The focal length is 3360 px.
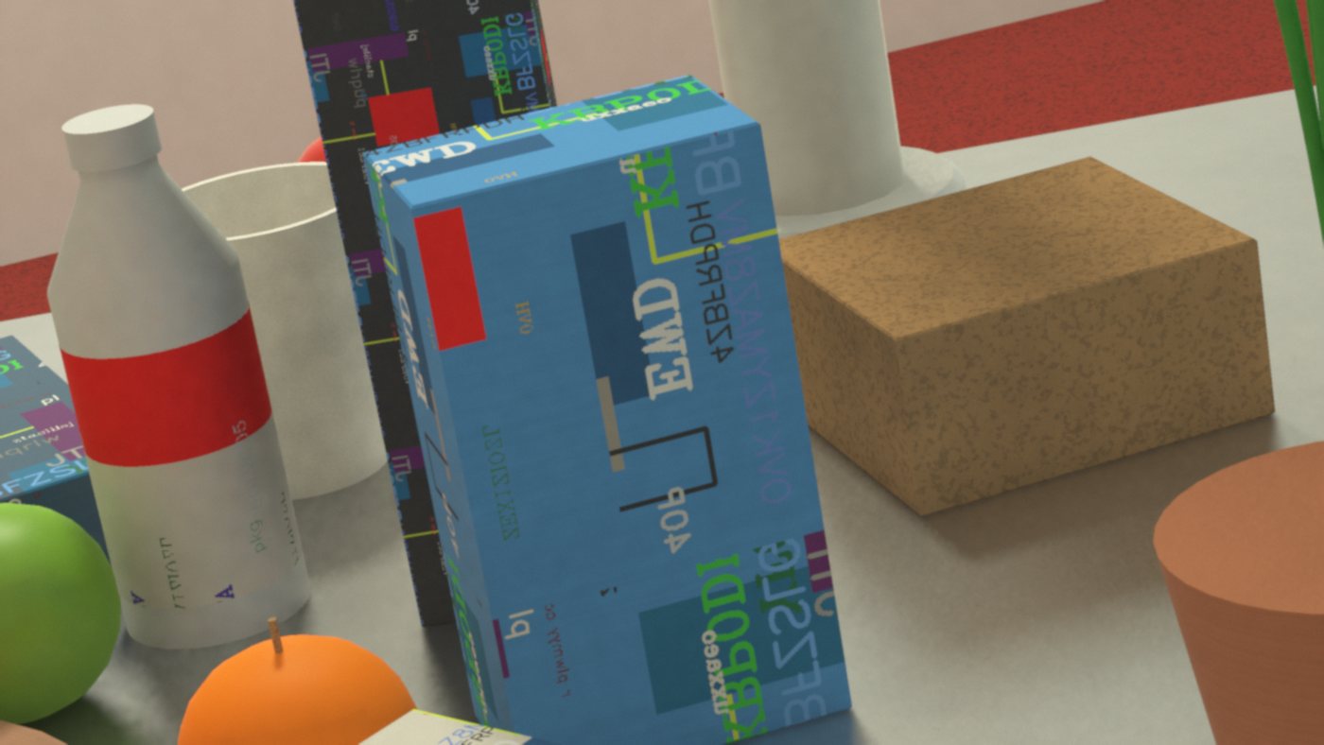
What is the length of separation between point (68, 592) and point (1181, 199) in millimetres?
539

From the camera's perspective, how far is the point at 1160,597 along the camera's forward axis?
3.407 feet

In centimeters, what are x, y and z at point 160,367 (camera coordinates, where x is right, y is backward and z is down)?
(-16.2, -108.7, -0.2)

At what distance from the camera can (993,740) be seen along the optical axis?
0.968m

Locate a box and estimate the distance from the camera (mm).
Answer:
(614, 420), 951 mm

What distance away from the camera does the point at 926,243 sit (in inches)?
46.80

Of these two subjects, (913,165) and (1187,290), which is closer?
(1187,290)

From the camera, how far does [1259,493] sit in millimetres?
862

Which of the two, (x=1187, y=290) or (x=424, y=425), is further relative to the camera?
(x=1187, y=290)

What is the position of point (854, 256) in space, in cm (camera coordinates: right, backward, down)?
(6.8, -118.8, -4.1)

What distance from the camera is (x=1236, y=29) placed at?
15.230 feet

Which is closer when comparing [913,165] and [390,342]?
[390,342]

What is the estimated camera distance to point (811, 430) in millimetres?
1215

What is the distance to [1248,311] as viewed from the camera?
1145mm

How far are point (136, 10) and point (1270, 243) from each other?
10.934 ft

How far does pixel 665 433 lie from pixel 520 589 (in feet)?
0.199

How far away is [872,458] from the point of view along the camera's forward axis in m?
1.159

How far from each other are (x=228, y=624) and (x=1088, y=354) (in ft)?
0.991
